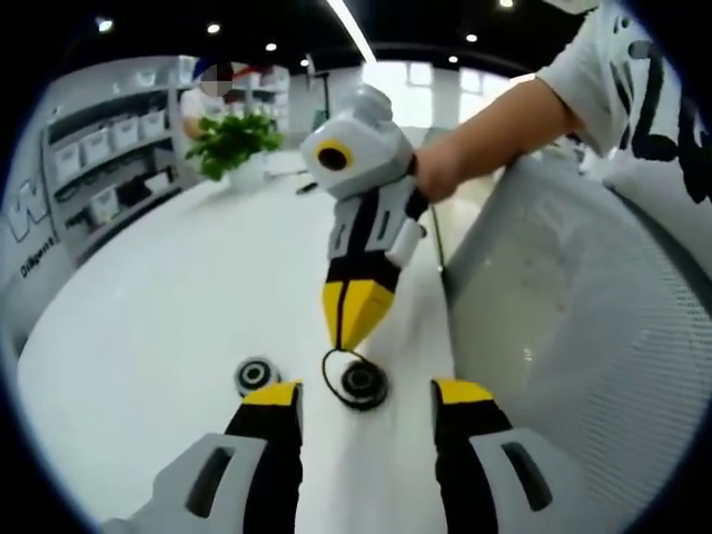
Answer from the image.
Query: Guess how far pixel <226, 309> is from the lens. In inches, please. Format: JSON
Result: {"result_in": 10.3}
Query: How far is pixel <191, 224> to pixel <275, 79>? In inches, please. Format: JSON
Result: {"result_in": 159.0}
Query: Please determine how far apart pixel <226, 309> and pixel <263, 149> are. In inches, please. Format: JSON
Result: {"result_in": 25.6}
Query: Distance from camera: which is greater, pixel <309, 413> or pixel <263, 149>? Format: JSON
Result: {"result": "pixel <263, 149>"}
